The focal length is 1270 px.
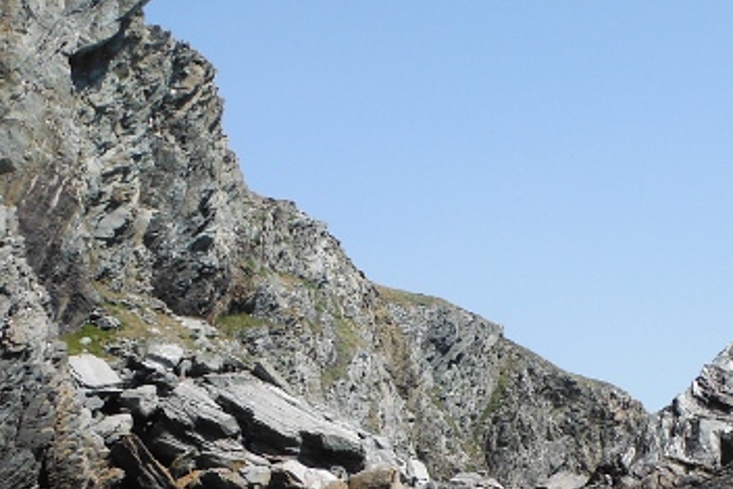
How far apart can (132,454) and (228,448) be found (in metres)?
5.71

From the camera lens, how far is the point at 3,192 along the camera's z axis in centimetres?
8199

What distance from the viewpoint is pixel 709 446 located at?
6202 cm

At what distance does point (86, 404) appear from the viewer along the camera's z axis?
234 ft

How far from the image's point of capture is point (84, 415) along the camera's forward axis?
66292 mm

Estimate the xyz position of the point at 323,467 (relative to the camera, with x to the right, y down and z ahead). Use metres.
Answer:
(-2.56, 13.41, 75.98)

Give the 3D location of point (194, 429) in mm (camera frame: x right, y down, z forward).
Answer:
(-9787, 10648, 73192)

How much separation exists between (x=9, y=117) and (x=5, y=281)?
26.8 meters

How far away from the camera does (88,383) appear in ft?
254

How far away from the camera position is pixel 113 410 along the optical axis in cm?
7544

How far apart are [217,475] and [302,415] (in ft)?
35.0

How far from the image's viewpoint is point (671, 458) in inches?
2447

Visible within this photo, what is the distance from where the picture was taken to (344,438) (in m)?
76.6

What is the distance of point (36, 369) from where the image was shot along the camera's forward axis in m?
57.2

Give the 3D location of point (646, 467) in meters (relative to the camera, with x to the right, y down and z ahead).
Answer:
(14.24, 11.32, 62.96)
